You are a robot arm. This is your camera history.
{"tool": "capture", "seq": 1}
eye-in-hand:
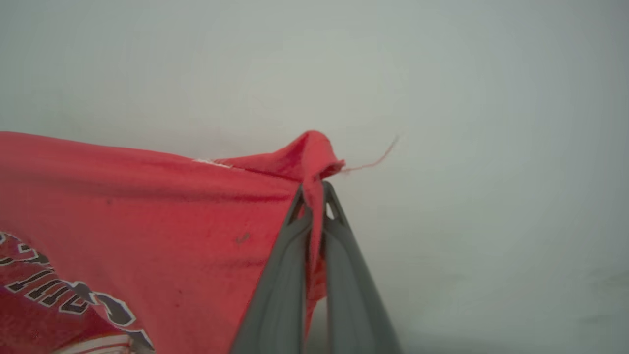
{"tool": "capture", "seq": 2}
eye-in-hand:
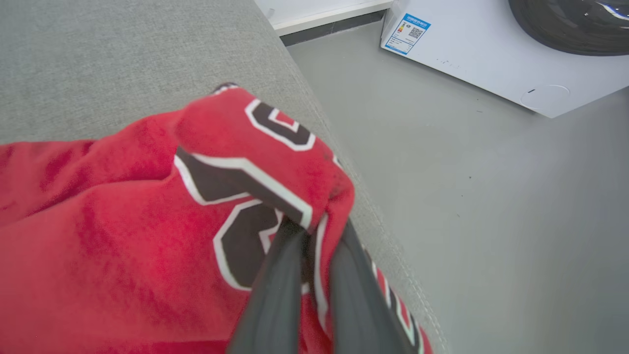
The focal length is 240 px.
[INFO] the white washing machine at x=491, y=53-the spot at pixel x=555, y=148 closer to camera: white washing machine at x=491, y=53
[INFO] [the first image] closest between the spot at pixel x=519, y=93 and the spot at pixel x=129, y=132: spot at pixel x=519, y=93
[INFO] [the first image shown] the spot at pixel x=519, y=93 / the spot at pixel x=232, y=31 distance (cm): 27
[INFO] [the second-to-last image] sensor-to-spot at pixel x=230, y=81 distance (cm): 25
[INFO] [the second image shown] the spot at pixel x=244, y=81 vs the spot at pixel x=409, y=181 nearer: spot at pixel x=244, y=81
